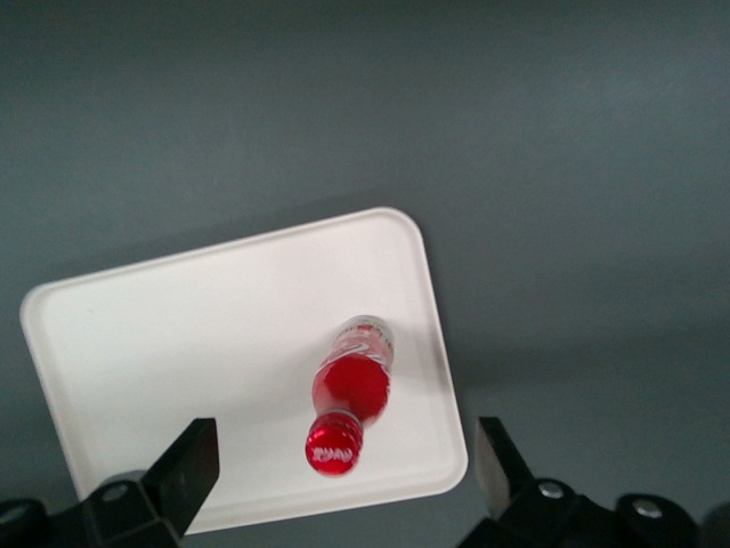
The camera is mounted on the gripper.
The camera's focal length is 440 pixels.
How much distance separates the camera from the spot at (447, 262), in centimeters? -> 39.1 cm
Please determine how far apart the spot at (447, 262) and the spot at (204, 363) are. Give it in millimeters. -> 246 mm
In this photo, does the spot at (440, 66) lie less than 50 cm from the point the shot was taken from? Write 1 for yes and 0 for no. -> 1
